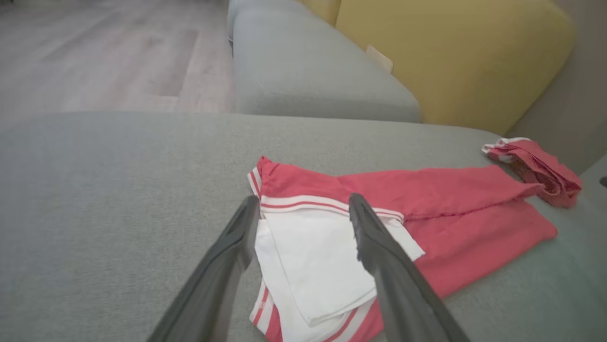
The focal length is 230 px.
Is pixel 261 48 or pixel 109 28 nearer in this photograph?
pixel 261 48

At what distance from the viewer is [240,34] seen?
99.1 centimetres

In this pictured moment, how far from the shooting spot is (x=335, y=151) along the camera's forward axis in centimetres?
35.7

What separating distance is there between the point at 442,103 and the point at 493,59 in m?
0.165

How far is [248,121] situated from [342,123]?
0.585 feet

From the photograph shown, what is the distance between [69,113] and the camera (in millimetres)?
340

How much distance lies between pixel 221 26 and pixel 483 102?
91.18 inches

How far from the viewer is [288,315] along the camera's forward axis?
17.6cm

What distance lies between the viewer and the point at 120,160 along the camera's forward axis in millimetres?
271

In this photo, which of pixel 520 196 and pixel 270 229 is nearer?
pixel 270 229

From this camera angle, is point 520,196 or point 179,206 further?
point 520,196

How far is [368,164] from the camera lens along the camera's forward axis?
1.135 ft

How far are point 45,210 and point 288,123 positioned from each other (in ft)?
1.054

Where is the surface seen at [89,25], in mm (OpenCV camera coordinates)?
(-1548, -1121, 1576)

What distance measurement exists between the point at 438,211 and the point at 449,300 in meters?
0.107

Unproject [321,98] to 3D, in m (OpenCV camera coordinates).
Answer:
(0.048, -0.220, 0.615)

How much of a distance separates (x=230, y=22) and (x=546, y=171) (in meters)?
1.749

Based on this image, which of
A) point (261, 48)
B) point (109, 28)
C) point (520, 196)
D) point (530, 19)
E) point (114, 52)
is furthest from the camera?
point (109, 28)

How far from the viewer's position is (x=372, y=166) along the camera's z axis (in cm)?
34.4

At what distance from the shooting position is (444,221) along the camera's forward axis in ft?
0.941

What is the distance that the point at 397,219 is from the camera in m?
0.242

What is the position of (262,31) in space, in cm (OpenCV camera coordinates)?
(-15.8, -58.2, 89.1)

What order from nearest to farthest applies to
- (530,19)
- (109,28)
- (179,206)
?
1. (179,206)
2. (530,19)
3. (109,28)
